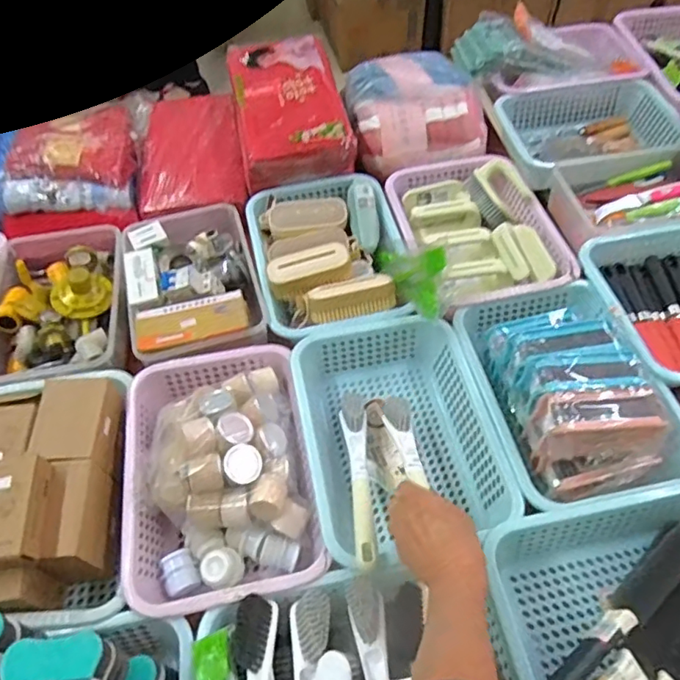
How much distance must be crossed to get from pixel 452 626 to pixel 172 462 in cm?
36.2

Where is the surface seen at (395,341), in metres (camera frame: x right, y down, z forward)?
(0.078, 0.002, 0.777)

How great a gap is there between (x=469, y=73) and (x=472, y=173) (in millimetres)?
275

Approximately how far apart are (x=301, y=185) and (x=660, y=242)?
0.585 m

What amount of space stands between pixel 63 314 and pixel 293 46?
65.1cm

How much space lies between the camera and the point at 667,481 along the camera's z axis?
2.084 ft

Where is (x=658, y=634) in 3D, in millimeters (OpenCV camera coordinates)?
(331, 306, 573)

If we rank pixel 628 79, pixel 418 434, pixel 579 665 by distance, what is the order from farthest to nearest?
1. pixel 628 79
2. pixel 418 434
3. pixel 579 665

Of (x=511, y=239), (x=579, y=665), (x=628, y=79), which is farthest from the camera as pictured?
(x=628, y=79)

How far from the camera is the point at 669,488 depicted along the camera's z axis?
2.059 ft

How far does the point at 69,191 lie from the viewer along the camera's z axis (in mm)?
892

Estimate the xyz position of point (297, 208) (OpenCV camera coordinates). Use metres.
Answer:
(-0.070, -0.214, 0.891)

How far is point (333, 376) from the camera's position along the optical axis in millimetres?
792

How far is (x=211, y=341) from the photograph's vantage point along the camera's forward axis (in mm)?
738

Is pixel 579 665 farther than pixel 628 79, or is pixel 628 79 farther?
pixel 628 79

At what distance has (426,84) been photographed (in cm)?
106.3

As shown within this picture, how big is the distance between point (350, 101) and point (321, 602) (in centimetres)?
85.7

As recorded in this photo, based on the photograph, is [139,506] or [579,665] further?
[139,506]

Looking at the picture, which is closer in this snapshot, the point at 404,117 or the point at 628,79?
the point at 404,117

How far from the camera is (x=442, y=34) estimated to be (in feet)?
7.451

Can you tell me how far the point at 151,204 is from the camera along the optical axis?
948 millimetres

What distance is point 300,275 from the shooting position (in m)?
0.789

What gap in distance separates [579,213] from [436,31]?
1.741 m
